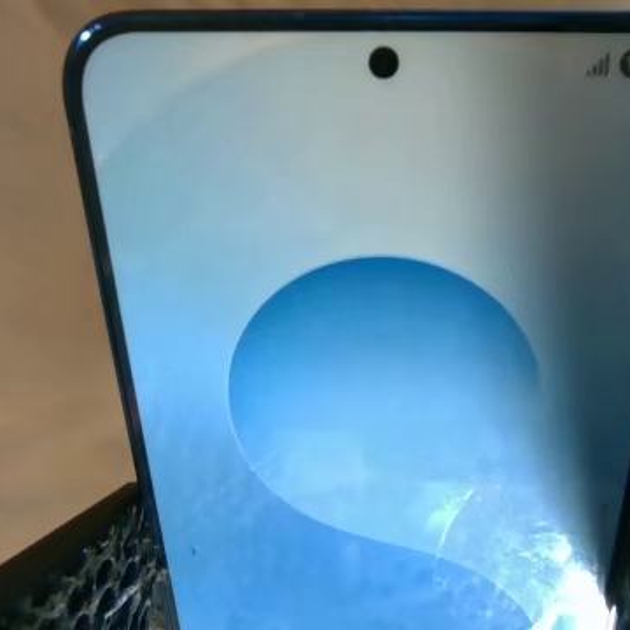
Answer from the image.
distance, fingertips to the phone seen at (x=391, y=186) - 5.5 cm
